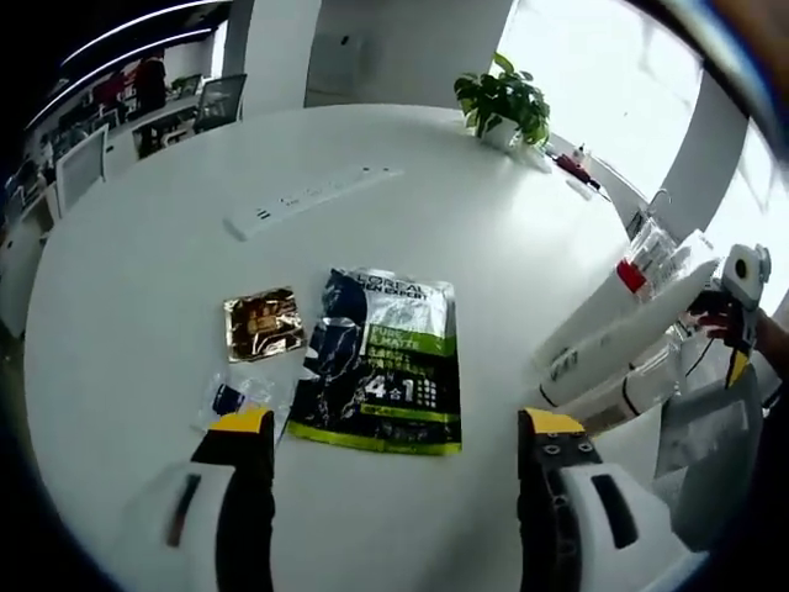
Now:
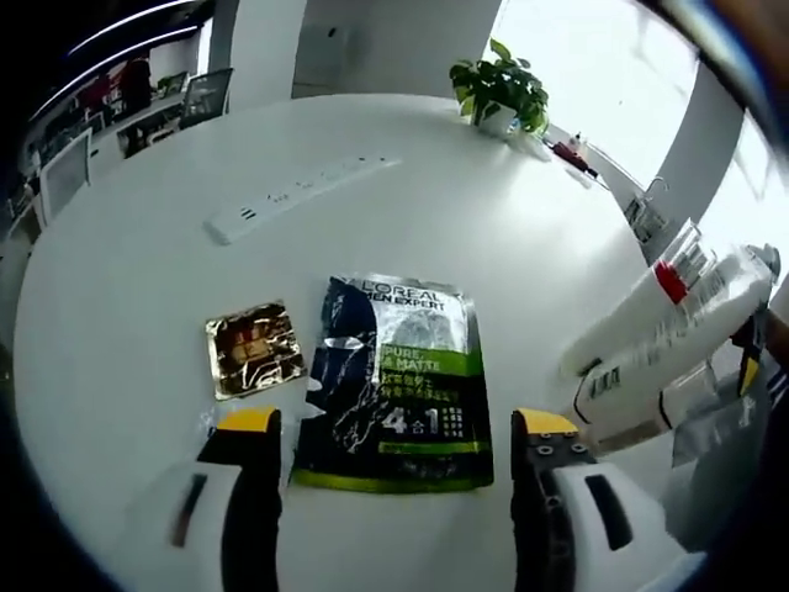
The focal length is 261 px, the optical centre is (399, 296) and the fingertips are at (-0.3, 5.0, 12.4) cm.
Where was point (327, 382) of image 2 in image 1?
[323, 352]
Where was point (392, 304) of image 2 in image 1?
[382, 293]
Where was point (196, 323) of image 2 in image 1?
[213, 303]
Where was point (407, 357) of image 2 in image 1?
[391, 336]
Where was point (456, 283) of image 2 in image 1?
[443, 280]
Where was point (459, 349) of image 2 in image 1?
[436, 333]
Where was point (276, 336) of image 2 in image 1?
[284, 313]
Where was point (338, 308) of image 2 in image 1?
[336, 295]
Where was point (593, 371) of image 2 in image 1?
[559, 358]
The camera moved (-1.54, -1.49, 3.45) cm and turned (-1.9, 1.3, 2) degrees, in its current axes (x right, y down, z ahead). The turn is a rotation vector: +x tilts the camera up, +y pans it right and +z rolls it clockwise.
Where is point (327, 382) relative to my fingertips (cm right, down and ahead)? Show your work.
Match in image 1: (323, 352)
Lens distortion: small
Without the rotation = (323, 352) rotated by (1.9, -1.3, -2) degrees = (319, 346)
Parallax in y = 346 - 382 = -36 px
Pixels from centre = 346 - 296 = 50 px
Depth = (focal length * move down - pixels from centre * move ahead) / parallax = (261 * (-1.49) - 50 * 3.45) / (-36) = (-388.89 - 172.5) / (-36) = -561.39 / (-36) = 15.6 cm
Right of the camera ~ -4.6 cm
Down from the camera ~ 5.5 cm
Offset = (right, down, depth) - fingertips = (-4.6, 5.5, 15.6) - (-0.3, 5.0, 12.4) = (-4.3, 0.5, 3.2) cm
Between the fingers? no
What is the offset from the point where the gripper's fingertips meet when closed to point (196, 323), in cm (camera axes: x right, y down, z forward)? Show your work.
Match in image 1: (213, 303)
Lens distortion: too large to triangulate
Estimated depth ~ 14.8 cm
Right of the camera ~ -14.9 cm
Down from the camera ~ 2.0 cm
Offset = (right, down, depth) - fingertips = (-14.9, 2.0, 14.8) - (-0.3, 5.0, 12.4) = (-14.6, -3.0, 2.4) cm
Between the fingers? no
